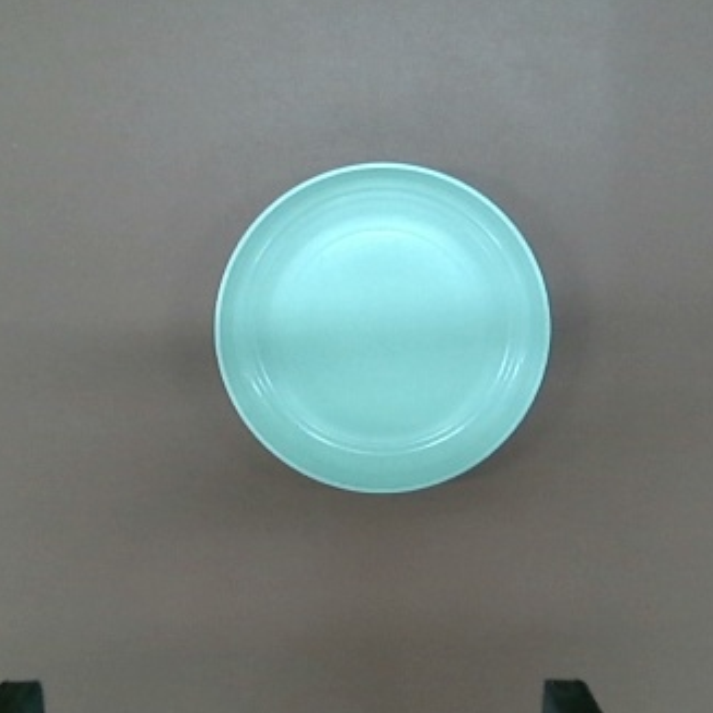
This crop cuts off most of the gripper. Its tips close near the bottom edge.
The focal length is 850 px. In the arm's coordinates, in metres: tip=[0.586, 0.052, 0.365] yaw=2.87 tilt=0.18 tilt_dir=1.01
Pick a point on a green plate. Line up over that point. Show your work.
Green plate: at (387, 330)
Going straight down, the gripper lands at: (362, 328)
Error right in the image ≈ 0.015 m
Error up in the image ≈ -0.002 m
Image right, in the arm's axes = (cos(yaw), sin(yaw)) = (cos(2.87), sin(2.87)) = (-0.963, 0.268)
Image up, in the arm's axes = (-sin(yaw), cos(yaw)) = (-0.268, -0.963)
Move = error right × image right + error up × image up = 0.015 × (-0.963, 0.268) + (-0.002) × (-0.268, -0.963) = (-0.014, 0.006) m
Goal = tip + move = (0.586, 0.052) + (-0.014, 0.006) = (0.572, 0.058) m
Distance to move = √((-0.014)² + 0.006²) = 0.015 m
Lined up to begin with (within 0.02 m)? 0.015 < 0.02, so yes
